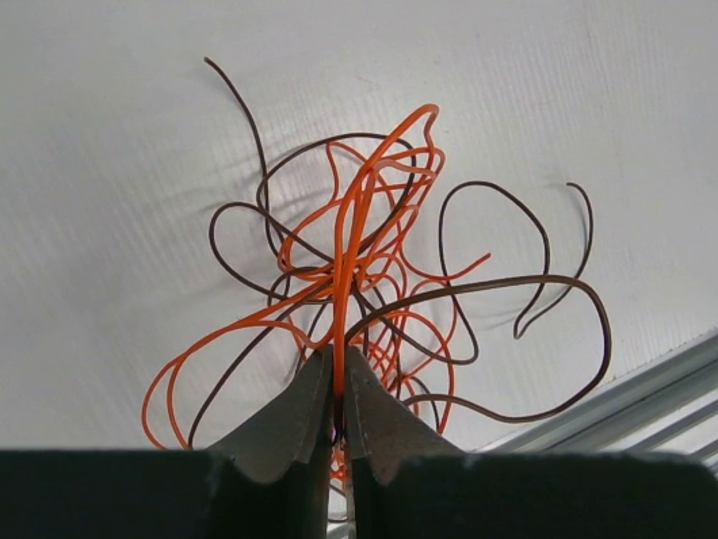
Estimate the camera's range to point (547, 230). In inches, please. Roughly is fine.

Around 12 inches.

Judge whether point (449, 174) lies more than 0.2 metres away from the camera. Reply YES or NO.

YES.

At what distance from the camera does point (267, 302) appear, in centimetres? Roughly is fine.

It's 25 centimetres away.

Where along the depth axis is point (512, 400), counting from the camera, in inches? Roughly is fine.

Around 12 inches.

